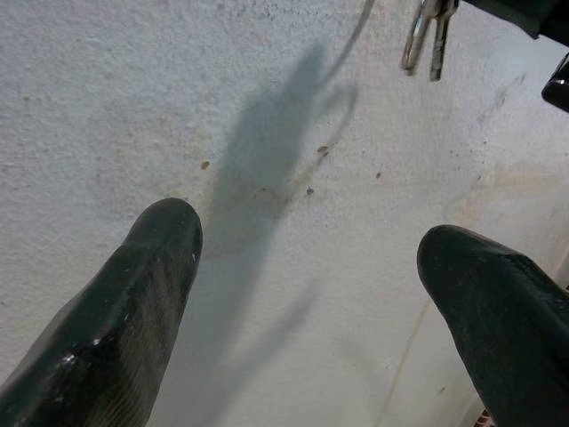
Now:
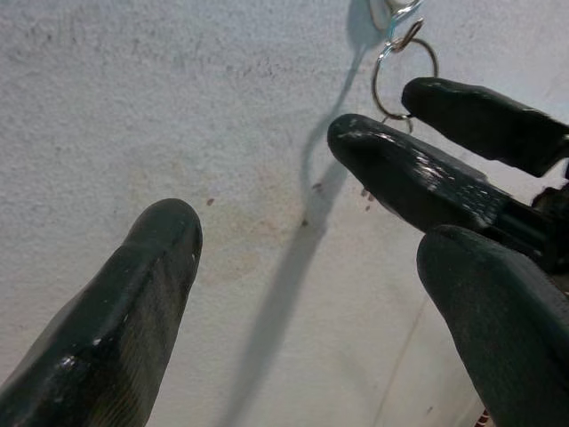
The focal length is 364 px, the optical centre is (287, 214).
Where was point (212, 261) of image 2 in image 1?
[211, 232]
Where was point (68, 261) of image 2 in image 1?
[48, 230]
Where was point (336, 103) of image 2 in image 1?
[342, 53]
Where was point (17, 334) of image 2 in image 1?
out of view
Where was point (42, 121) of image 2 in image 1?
[3, 64]
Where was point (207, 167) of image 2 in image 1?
[200, 125]
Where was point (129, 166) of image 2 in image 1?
[111, 122]
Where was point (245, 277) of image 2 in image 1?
[248, 250]
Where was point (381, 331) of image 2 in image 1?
[393, 308]
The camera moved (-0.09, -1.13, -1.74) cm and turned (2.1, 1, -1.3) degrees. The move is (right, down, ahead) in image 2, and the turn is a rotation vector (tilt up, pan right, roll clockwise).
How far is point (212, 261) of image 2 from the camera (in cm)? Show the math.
Match in image 1: (211, 232)
Lens distortion: small
Corrected for the turn = (211, 232) rotated by (-2.1, -1, 1.3) degrees = (204, 244)
Parallax in y = 244 - 261 = -17 px
Pixels from centre = 244 - 214 = 30 px
Depth = (focal length * move down - pixels from centre * move ahead) / parallax = (364 * (-1.13) - 30 * (-1.74)) / (-17) = (-411.32 - (-52.2)) / (-17) = -359.12 / (-17) = 21.1 cm
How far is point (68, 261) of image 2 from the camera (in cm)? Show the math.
Match in image 1: (48, 230)
Lens distortion: small
Corrected for the turn = (48, 230) rotated by (-2.1, -1, 1.3) degrees = (38, 238)
Parallax in x = 38 - 68 = -30 px
Pixels from centre = 38 - 287 = -249 px
Depth = (focal length * move right - pixels from centre * move ahead) / parallax = (364 * (-0.09) - (-249) * (-1.74)) / (-30) = (-32.76 - 433.26) / (-30) = -466.02 / (-30) = 15.5 cm
